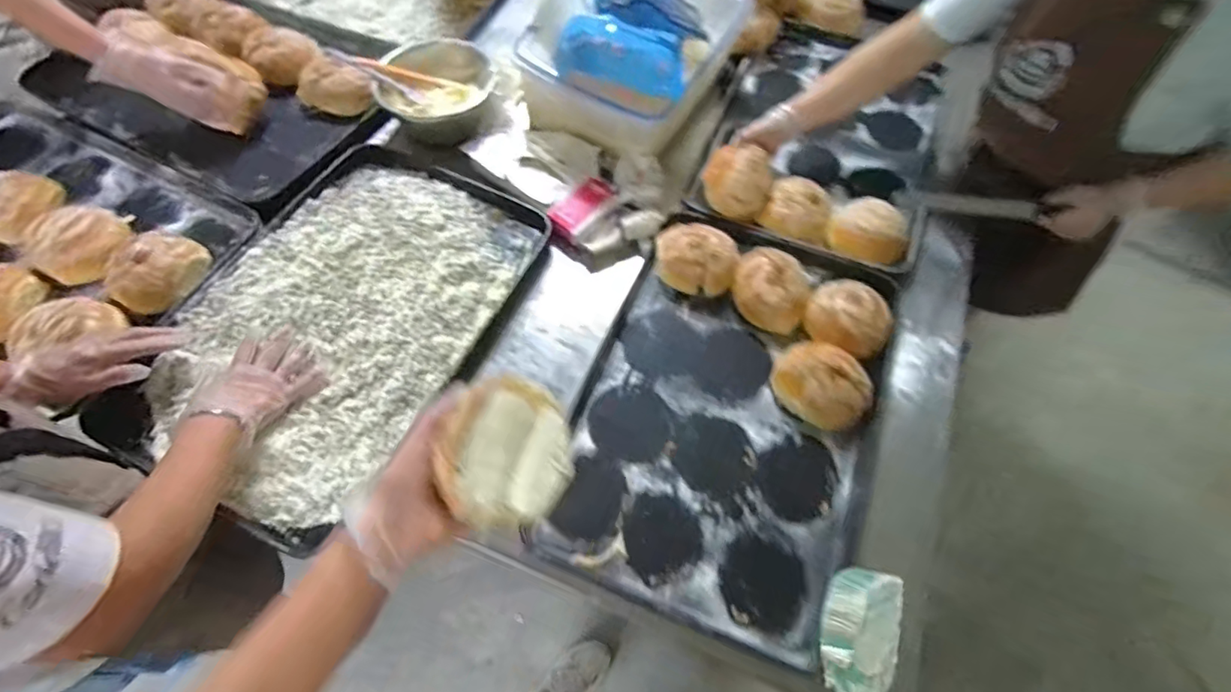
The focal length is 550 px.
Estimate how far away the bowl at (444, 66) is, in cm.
99.5
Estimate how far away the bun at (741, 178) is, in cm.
90.0
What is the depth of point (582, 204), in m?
0.903
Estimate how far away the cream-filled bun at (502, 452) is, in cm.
49.4
